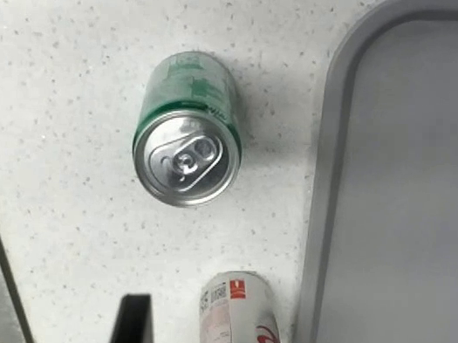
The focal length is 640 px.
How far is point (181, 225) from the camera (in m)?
0.463
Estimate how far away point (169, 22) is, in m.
0.387
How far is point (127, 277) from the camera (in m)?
0.487
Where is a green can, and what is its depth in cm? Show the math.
Location: (185, 139)
Edge pixels: (137, 128), (237, 128)
Size in pixels = 237 - 137 = 100 px
Actual size: about 5.0 cm
Distance = focal length * actual size / size in pixels = 640 * 5.0 / 100 = 32.0 cm
